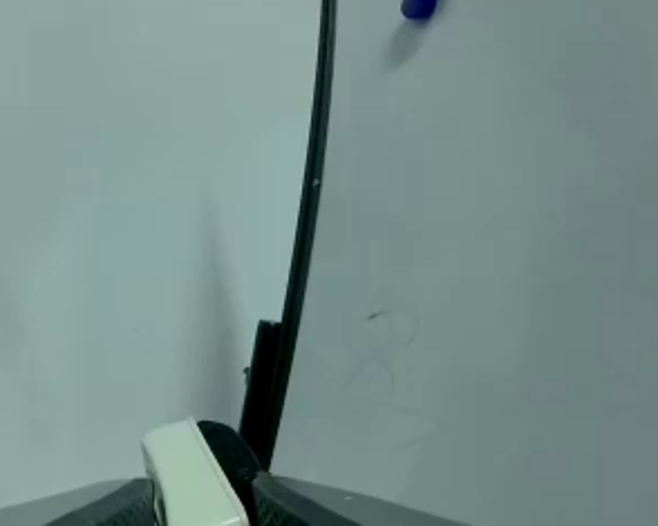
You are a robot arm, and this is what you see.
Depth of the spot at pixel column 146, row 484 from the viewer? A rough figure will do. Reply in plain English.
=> The camera is 8 centimeters from the spot at pixel column 146, row 484.
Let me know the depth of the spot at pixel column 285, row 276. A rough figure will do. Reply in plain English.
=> About 87 centimeters.
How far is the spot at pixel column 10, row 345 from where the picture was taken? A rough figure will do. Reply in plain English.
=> The spot at pixel column 10, row 345 sits about 40 centimeters away.
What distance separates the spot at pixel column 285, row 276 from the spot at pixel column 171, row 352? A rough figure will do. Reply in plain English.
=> It comes to 35 centimeters.
